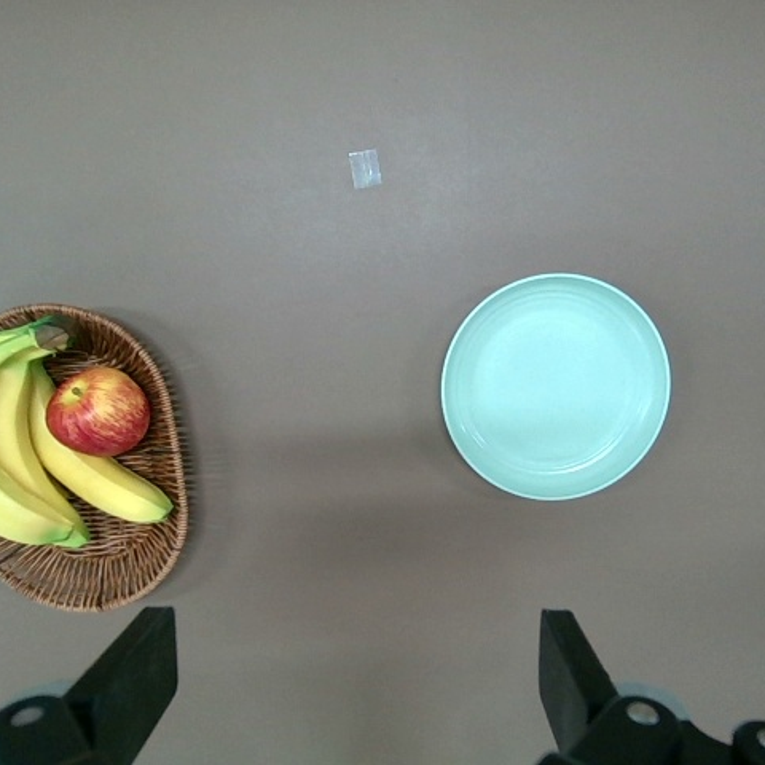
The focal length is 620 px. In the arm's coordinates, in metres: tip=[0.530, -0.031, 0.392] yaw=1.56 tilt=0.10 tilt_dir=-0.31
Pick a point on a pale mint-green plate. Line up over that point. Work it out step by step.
Pale mint-green plate: pixel (555, 367)
Going straight down, the gripper lands at: (399, 379)
Error right in the picture ≈ 0.138 m
Error up in the picture ≈ 0.009 m
Picture right, in the arm's axes = (cos(yaw), sin(yaw)) = (cos(1.56), sin(1.56)) = (0.011, 1.000)
Picture up, in the arm's axes = (-sin(yaw), cos(yaw)) = (-1.000, 0.011)
Move = error right * picture right + error up * picture up = 0.138 * (0.011, 1.000) + 0.009 * (-1.000, 0.011) = (-0.007, 0.138) m
Target = tip + move = (0.530, -0.031) + (-0.007, 0.138) = (0.523, 0.107) m
Length of the move = sqrt((-0.007)^2 + 0.138^2) = 0.138 m
Already lined up (within 0.02 m)? 0.138 >= 0.02, so no
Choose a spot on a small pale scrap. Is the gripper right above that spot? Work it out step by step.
Small pale scrap: pixel (367, 176)
Going straight down, the gripper lands at: (399, 379)
Error right in the picture ≈ -0.025 m
Error up in the picture ≈ 0.178 m
Picture right, in the arm's axes = (cos(yaw), sin(yaw)) = (cos(1.56), sin(1.56)) = (0.011, 1.000)
Picture up, in the arm's axes = (-sin(yaw), cos(yaw)) = (-1.000, 0.011)
Move = error right * picture right + error up * picture up = -0.025 * (0.011, 1.000) + 0.178 * (-1.000, 0.011) = (-0.178, -0.023) m
Target = tip + move = (0.530, -0.031) + (-0.178, -0.023) = (0.352, -0.054) m
Length of the move = sqrt((-0.178)^2 + (-0.023)^2) = 0.179 m
Lined up (within 0.02 m)? 0.179 >= 0.02, so no
